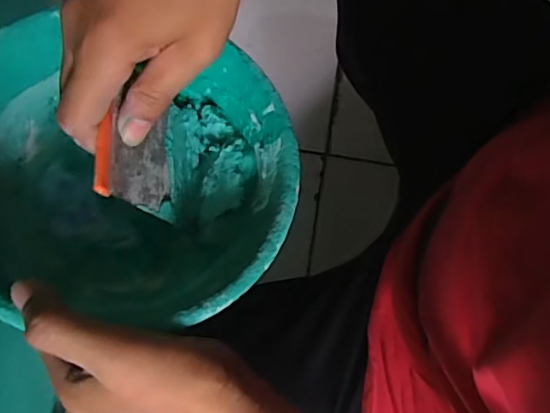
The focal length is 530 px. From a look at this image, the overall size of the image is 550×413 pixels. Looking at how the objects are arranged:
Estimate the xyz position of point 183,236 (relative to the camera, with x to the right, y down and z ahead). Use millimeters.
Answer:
(-58, 19, 338)

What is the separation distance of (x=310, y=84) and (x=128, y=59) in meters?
0.66

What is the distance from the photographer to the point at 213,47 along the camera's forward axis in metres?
0.25

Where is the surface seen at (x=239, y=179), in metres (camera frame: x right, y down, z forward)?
(-0.022, -0.017, 0.329)

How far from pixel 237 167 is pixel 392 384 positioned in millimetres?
238

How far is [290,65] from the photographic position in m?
0.88

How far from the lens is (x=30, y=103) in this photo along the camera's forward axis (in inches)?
12.95

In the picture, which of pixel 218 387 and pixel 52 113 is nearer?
pixel 218 387

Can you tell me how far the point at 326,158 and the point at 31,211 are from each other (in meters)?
0.56

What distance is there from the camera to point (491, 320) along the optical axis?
1.037ft

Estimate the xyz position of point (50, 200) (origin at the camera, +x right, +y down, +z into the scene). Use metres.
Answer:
(-0.143, -0.004, 0.329)

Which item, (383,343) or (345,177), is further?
(345,177)

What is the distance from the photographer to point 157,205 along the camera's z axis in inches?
11.83

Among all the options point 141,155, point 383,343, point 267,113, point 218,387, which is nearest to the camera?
point 218,387

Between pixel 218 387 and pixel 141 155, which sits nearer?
pixel 218 387

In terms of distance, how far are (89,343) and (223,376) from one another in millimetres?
67

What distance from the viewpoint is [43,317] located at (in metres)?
0.23

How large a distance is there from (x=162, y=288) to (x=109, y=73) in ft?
0.44

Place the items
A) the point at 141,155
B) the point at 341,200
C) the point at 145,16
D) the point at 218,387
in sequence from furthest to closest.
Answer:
the point at 341,200 → the point at 141,155 → the point at 218,387 → the point at 145,16

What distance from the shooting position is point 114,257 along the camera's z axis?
1.064 ft

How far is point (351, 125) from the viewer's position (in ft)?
2.83

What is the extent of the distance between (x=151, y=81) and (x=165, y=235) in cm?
11.0

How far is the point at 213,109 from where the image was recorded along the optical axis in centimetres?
34.5
